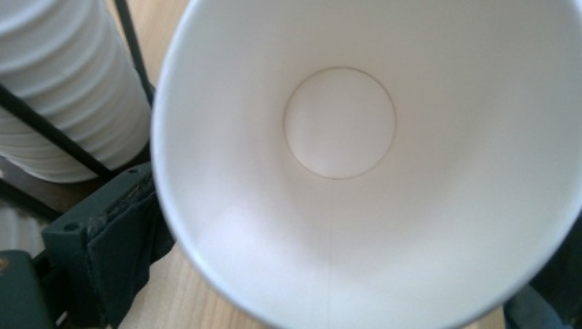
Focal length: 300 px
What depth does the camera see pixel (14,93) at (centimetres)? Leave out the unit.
11.3

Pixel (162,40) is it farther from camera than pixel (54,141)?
yes

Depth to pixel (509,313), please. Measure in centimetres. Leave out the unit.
20.7

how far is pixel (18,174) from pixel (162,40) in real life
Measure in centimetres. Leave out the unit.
14.8

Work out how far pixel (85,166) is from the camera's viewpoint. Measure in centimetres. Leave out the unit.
16.6

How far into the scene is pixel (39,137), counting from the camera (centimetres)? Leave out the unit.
13.8

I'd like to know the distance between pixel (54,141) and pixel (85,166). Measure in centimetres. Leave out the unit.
3.2

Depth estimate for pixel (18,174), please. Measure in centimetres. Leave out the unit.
18.6

